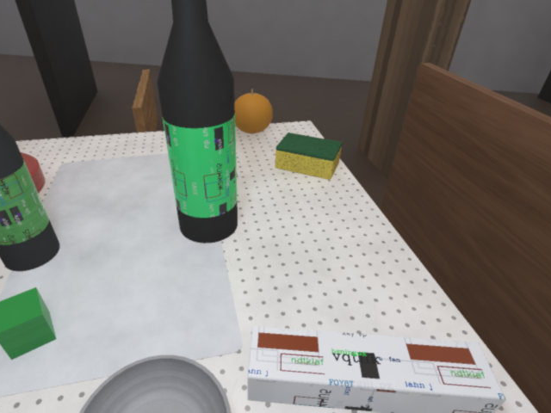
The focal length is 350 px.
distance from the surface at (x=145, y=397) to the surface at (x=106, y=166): 40.5 centimeters
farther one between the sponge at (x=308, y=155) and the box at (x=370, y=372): the sponge
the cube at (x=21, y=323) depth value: 28.0 centimeters
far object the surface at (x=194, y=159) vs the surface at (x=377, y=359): the surface at (x=194, y=159)
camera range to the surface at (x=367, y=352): 28.1 centimeters
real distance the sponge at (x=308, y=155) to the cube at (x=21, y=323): 41.1 centimeters
